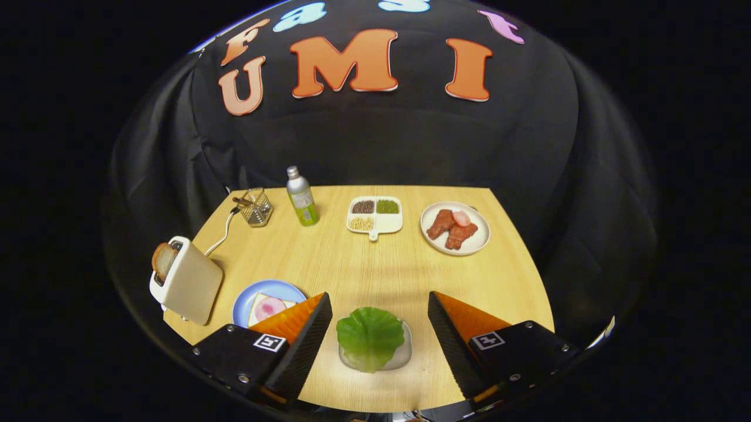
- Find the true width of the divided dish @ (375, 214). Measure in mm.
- Somewhere near 164 millimetres.
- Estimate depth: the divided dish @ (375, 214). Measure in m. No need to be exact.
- I'd estimate 0.57 metres.
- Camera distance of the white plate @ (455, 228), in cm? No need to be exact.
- It's roughly 48 centimetres from the lens.
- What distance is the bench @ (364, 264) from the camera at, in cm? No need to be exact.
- About 44 centimetres from the camera.
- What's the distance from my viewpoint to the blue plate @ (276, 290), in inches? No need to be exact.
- Maybe 14 inches.
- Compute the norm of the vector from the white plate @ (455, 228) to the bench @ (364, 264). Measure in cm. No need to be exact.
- Estimated: 26 centimetres.
